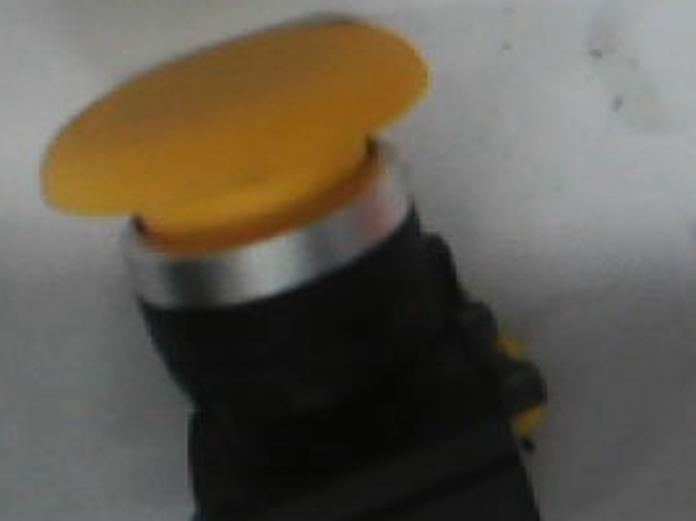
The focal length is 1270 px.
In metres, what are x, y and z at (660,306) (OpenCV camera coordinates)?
(0.039, 0.006, 0.157)

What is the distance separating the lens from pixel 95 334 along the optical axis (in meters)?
0.148

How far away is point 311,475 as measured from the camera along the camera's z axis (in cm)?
12.1

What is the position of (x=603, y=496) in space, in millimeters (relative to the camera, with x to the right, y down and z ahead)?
(32, 30, 162)

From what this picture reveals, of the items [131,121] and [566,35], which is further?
[566,35]

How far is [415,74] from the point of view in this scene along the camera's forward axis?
5.07 inches

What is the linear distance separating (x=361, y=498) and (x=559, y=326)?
0.150ft

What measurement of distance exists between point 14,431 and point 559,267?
66mm

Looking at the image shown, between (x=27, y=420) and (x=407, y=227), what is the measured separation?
0.053 m

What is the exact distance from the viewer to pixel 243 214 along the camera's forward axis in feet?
0.388

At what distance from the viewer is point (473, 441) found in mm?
120

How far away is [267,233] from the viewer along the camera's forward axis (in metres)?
0.117

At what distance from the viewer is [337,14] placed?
14.3 centimetres

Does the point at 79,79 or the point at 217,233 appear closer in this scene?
the point at 217,233

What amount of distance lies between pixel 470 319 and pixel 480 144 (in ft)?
0.080

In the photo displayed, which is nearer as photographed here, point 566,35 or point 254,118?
point 254,118

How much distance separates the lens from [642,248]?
155 mm

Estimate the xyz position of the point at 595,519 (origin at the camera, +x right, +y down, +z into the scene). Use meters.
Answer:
(0.032, 0.033, 0.163)

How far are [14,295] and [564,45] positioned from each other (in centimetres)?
6.8

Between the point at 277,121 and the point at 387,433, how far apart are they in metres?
0.031

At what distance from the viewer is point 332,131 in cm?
12.0
